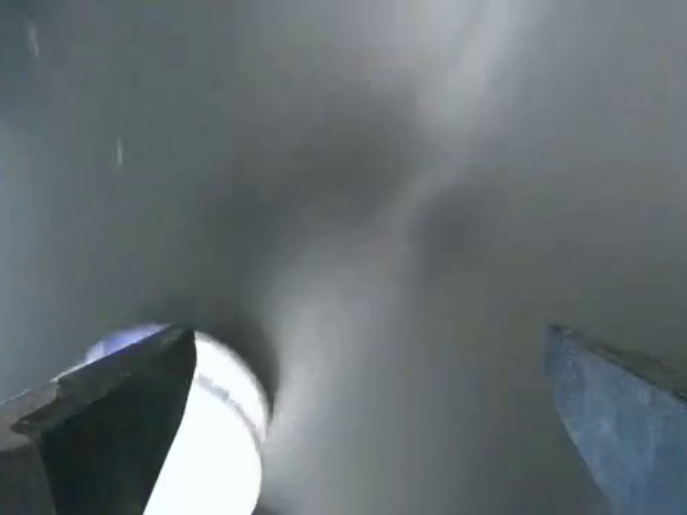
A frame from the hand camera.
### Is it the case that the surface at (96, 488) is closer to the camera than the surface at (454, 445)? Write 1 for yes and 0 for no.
1

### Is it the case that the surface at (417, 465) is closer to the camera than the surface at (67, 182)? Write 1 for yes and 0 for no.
0

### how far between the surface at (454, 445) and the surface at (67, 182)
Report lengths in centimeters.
I get 18.8 cm.

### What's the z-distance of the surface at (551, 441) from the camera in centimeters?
The camera is 20.2 cm from the surface at (551, 441).

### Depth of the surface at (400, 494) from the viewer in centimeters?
It's 20.9 cm away.

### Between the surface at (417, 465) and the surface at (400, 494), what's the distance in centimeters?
It's about 1.7 cm.

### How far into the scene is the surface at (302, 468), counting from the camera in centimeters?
Roughly 20.4 cm.

